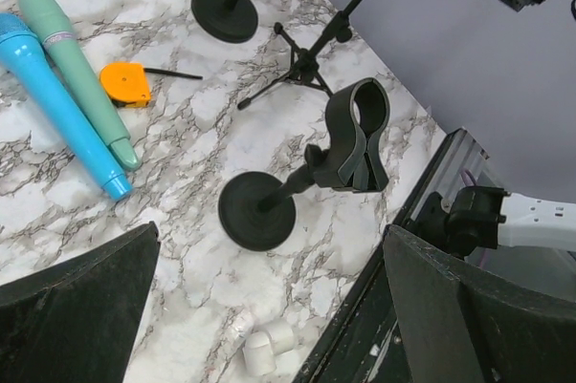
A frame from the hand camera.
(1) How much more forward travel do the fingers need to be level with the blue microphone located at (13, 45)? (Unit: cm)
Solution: Close to 28.8cm.
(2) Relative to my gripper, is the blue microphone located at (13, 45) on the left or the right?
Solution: Left, I think.
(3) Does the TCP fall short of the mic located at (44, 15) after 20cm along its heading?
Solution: yes
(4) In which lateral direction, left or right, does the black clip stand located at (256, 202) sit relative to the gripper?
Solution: Confirmed: left.
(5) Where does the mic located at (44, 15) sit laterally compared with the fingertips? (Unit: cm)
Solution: 26.8cm left or so.
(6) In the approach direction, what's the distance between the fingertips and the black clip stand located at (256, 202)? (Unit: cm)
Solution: About 22.3cm along the axis.
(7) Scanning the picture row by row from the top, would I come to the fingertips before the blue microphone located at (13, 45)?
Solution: No.
